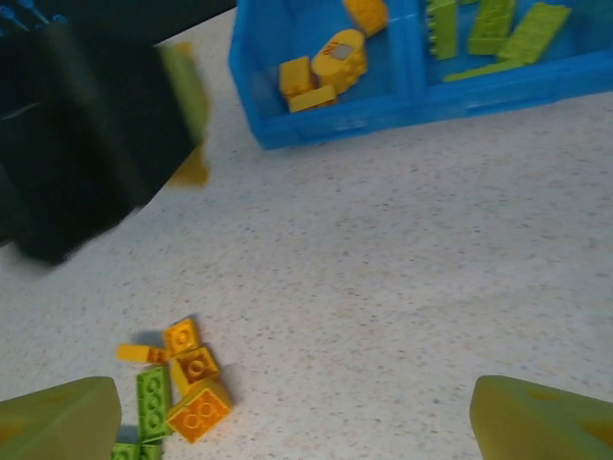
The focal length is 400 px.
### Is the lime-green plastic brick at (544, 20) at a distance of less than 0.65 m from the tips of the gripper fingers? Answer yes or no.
yes

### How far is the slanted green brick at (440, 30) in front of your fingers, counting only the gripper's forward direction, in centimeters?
Looks like 35.8 cm.

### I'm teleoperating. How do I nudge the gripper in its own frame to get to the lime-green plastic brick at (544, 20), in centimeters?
The gripper should go 22.6 cm right, 9.9 cm up and 34.0 cm forward.

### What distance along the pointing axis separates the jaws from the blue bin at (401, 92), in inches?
Roughly 11.5 in.

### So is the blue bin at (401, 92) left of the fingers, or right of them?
It's right for the blue bin at (401, 92).

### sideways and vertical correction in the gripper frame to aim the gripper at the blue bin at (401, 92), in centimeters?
To line the gripper up with the blue bin at (401, 92) in its own frame, it should move 9.3 cm right and 4.2 cm up.

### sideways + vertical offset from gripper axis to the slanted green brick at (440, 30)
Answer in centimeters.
Aligning the claw with the slanted green brick at (440, 30) in the tool frame takes 14.0 cm right and 9.2 cm up.

